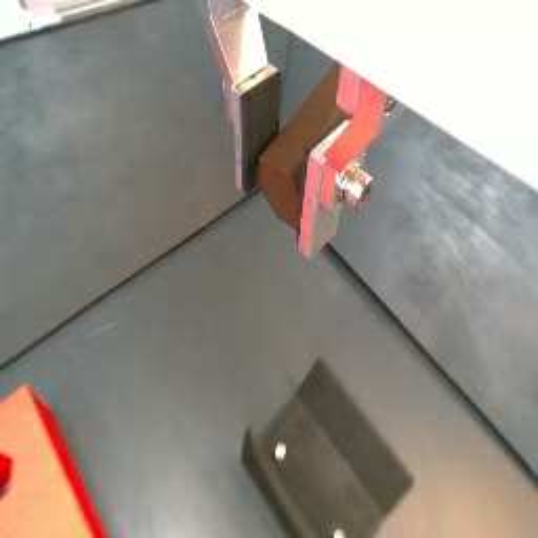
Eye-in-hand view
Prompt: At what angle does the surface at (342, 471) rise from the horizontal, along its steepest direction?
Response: around 0 deg

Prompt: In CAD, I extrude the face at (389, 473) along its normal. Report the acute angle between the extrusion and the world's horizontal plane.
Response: around 38 deg

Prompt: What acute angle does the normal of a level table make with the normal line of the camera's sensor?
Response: around 38 deg

